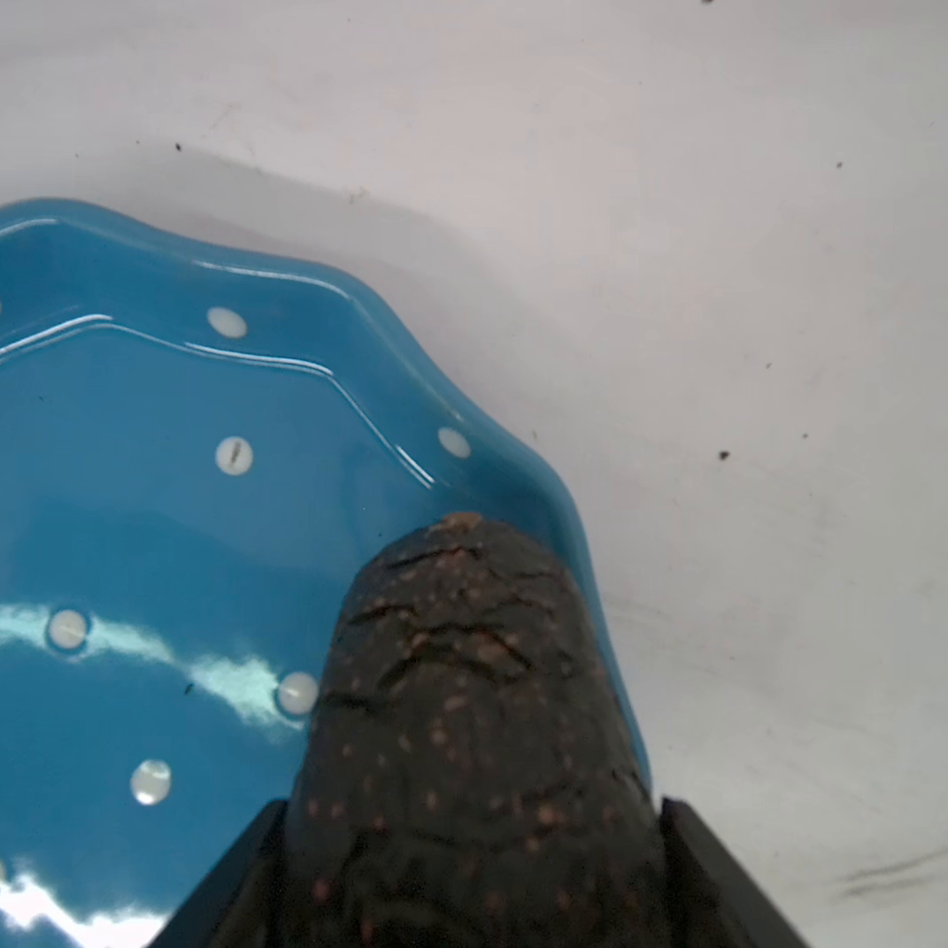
Could you estimate how far the blue polka-dot fruit bowl located at x=39, y=455 is from the camera (inches)? No need to be exact. Number only. Answer: 4
To center the blue polka-dot fruit bowl located at x=39, y=455 on the gripper's axis, what sideways and vertical motion is required (inches)? No need to be exact. Number only. Count right and up as positive. Answer: [-3, 2]
Hey, is the dark brown fruit located at x=475, y=916 within 3 in of your fingertips right now? Answer: Yes.
